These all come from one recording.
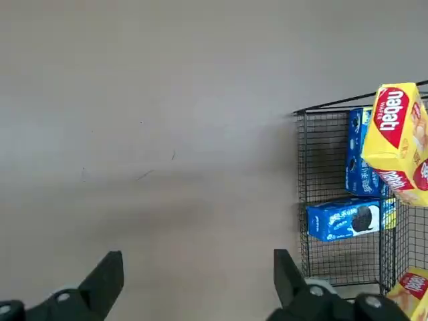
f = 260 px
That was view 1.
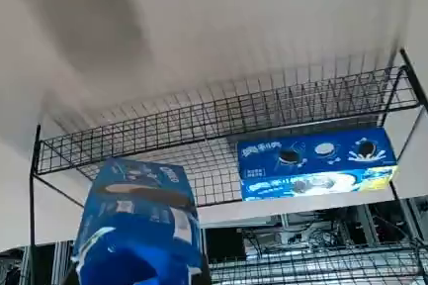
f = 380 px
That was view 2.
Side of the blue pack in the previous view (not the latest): right.
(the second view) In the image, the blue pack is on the left.
